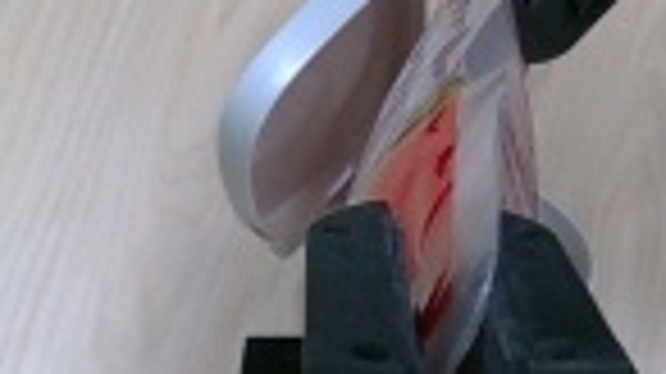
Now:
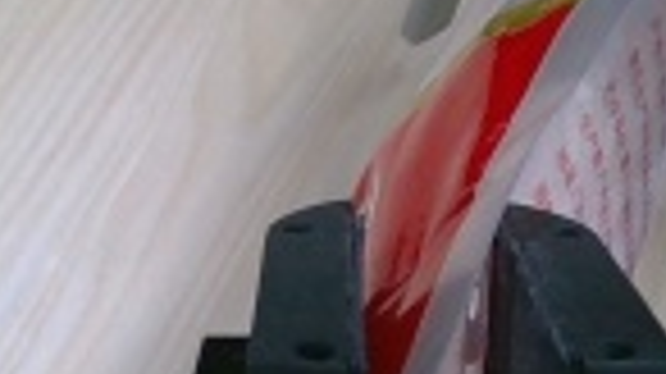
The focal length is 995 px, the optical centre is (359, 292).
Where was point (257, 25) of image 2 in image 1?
[142, 240]
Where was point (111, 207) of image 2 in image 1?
out of view
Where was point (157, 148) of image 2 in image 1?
out of view
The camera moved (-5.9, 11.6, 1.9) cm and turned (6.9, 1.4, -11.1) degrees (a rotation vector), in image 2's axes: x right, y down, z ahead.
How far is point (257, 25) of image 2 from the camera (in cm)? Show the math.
Same point in image 1: (142, 240)
Lens distortion: small
Corrected for the turn = (142, 240) rotated by (-6.9, -1.4, 11.1) degrees = (119, 316)
Shift in y = 316 - 25 = 291 px
Pixels from centre = 316 - 292 = 24 px
Depth = (focal length * move down - pixels from centre * move ahead) / shift = (995 * 11.6 - 24 * 1.9) / 291 = (11542 - 45.6) / 291 = 11496.4 / 291 = 39.5 cm
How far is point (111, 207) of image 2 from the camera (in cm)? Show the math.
Same point in image 1: out of view, so can't triangulate
Depth by eye: about 35.0 cm
